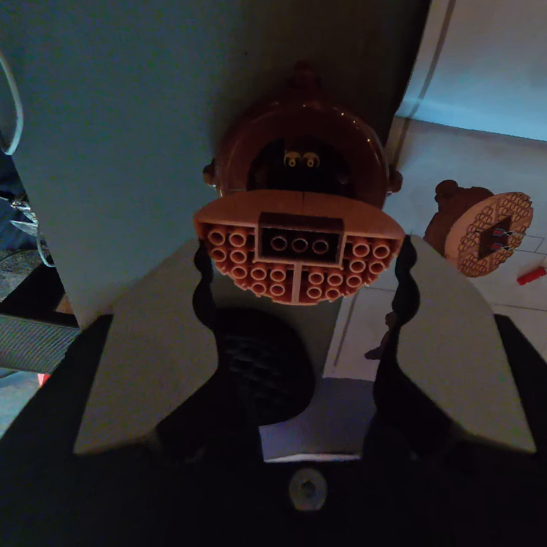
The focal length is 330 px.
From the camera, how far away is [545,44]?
11.2 cm

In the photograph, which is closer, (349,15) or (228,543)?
(228,543)

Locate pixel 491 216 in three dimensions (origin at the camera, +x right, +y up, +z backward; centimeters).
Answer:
(12.0, 3.1, -16.3)

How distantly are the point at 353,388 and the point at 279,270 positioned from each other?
187 mm

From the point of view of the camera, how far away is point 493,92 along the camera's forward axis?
0.12 meters

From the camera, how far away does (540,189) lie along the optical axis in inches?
5.95

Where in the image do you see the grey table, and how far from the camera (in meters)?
(131, 44), 0.143 meters

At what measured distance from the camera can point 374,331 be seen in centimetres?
22.9

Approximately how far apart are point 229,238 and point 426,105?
4.02 inches

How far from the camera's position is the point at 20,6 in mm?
142

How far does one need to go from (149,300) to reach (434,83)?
0.14 metres

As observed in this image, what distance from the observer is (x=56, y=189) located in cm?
19.2

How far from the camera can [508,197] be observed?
155 millimetres

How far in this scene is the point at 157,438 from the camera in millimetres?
64

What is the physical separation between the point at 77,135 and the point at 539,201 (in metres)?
0.24

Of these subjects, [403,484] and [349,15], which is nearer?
[403,484]

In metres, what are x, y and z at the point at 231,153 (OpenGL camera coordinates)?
(-0.016, 0.051, -0.138)
